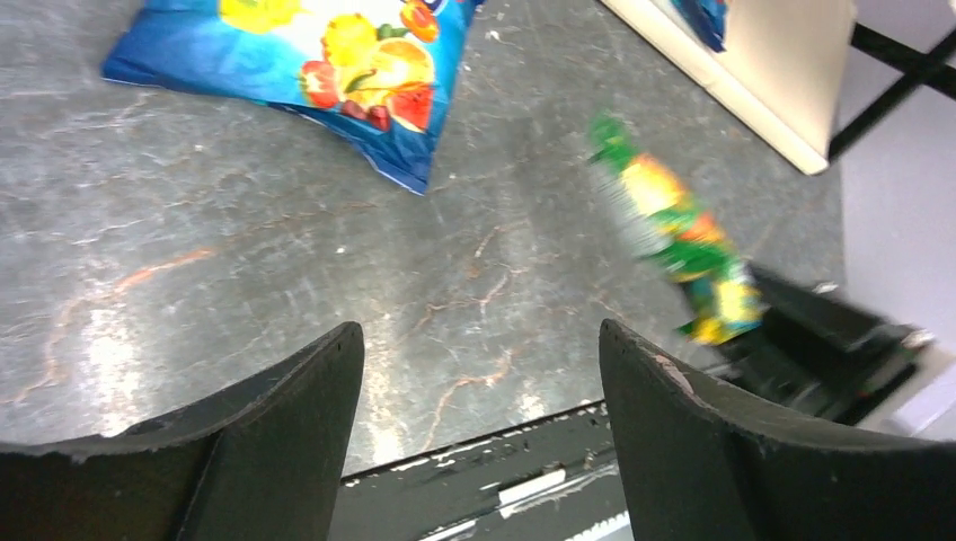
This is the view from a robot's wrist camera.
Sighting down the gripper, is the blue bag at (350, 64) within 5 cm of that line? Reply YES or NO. NO
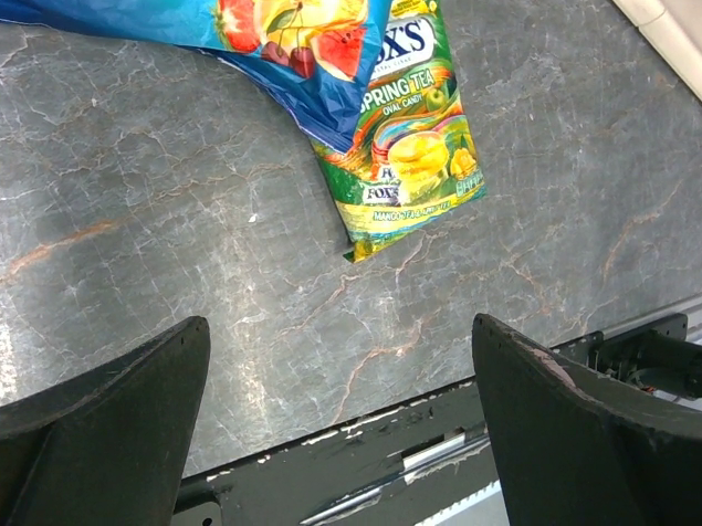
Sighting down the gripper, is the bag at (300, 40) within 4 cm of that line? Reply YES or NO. YES
